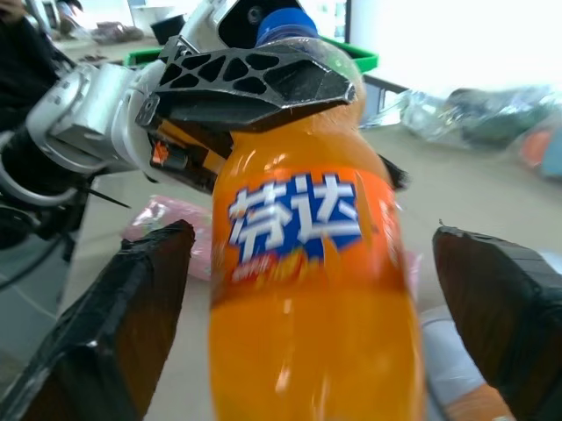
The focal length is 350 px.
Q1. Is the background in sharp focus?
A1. No, the background looks blurry.

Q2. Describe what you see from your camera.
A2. A bottle of orange liquid with a blue cap fills the middle of my view, with a white and black robotic gripper around its neck. Two dark gripper fingers show at the left and right edges. Behind it is a pale surface with some clear plastic packaging and other blurry items.

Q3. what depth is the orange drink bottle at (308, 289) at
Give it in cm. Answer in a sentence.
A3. I'd estimate 7.6 cm.

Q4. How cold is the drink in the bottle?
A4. I can't tell how cold it is from a photo.

